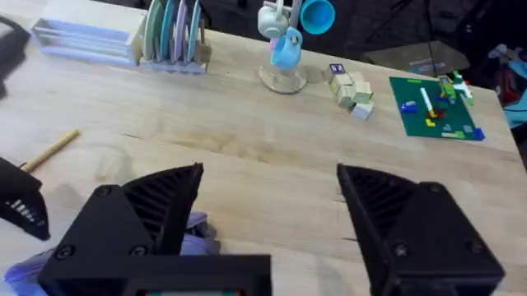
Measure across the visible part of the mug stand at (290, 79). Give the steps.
Physical span ≈ 9.6 cm
Edges: (260, 78), (307, 81)
Span in the image = √((307 - 260)² + (81 - 78)²) = 47 px
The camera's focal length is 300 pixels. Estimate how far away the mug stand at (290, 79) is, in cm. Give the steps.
Distance = focal length · physical span / span in the image = 300 · 9.6 / 47 = 61.3 cm
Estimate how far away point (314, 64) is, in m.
0.671
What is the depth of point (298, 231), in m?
0.459
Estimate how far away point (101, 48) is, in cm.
57.9
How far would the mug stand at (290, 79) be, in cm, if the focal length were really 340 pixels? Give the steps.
Distance = focal length · physical span / span in the image = 340 · 9.6 / 47 = 69.4 cm
